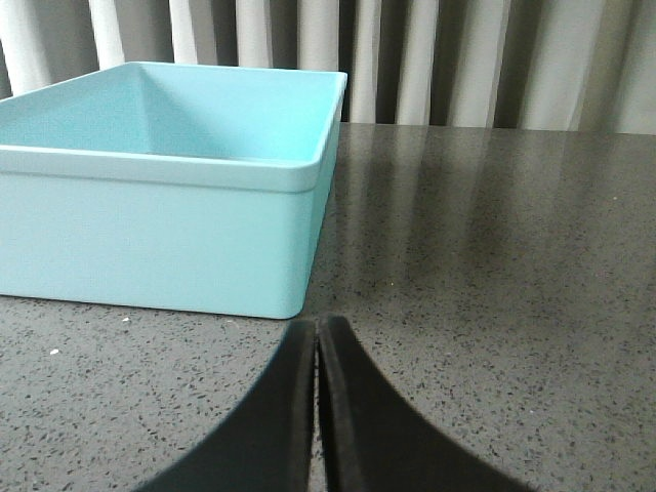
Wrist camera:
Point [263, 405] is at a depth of 77 millimetres.
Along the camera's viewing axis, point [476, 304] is 331 millimetres out.
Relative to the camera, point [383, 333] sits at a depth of 302 millimetres.
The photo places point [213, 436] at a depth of 70 millimetres.
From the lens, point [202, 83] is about 553 millimetres away.
